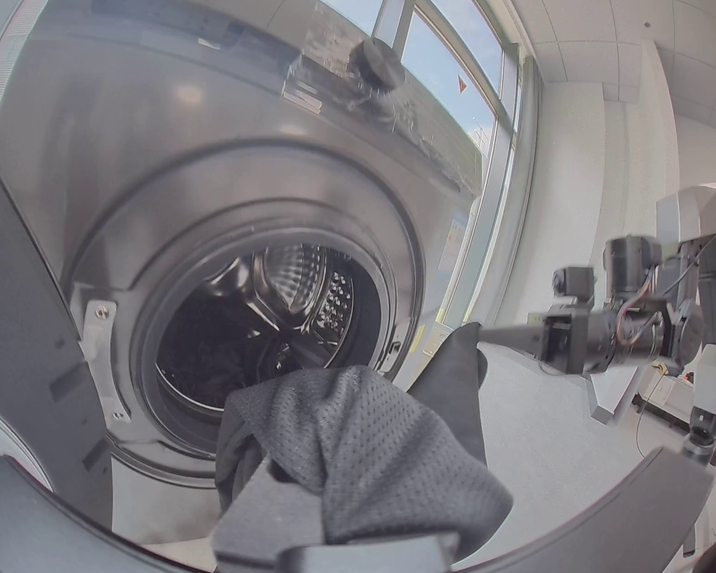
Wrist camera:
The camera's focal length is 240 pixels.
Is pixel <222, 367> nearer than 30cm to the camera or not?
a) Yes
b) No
b)

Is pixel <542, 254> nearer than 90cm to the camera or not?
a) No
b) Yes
a)

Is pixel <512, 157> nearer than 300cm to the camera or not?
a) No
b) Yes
b)

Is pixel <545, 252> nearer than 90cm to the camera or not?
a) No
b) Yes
a)

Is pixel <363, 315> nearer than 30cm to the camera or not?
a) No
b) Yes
a)

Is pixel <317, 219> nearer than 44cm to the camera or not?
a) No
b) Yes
b)

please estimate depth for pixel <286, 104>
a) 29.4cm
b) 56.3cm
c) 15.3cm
c)

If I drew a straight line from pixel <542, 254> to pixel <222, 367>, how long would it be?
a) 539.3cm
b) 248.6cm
b)

